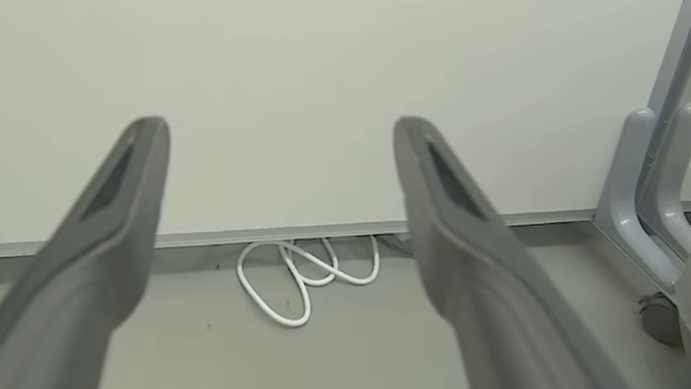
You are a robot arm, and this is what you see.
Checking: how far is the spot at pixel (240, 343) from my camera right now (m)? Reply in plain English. In this image, the depth of the spot at pixel (240, 343) is roughly 0.75 m.
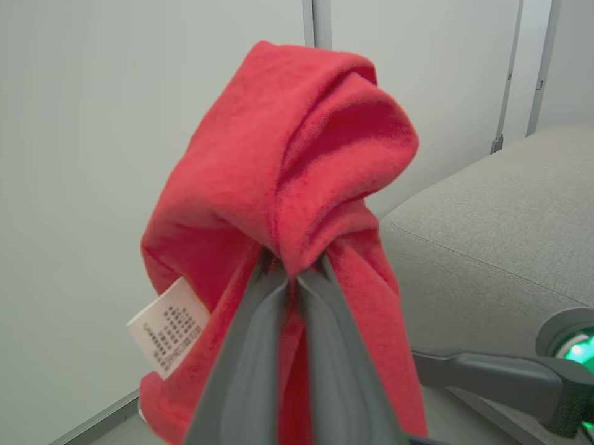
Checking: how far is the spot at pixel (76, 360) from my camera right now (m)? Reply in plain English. In this image, the depth of the spot at pixel (76, 360) is roughly 0.51 m.
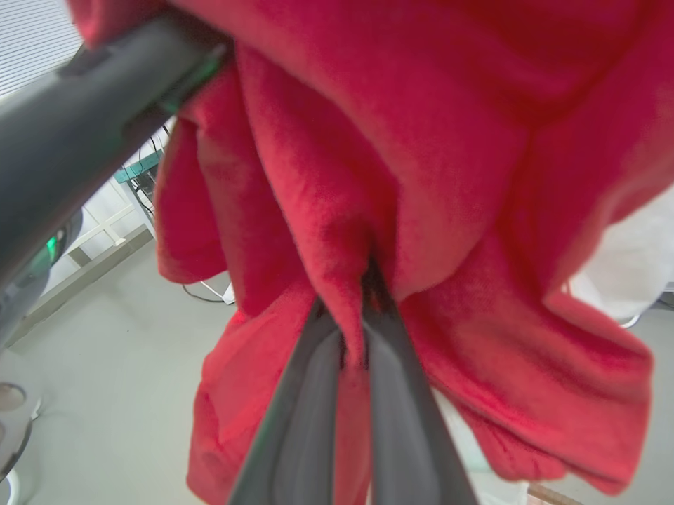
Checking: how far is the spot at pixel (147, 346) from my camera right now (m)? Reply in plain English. In this image, the depth of the spot at pixel (147, 346) is roughly 1.13 m.
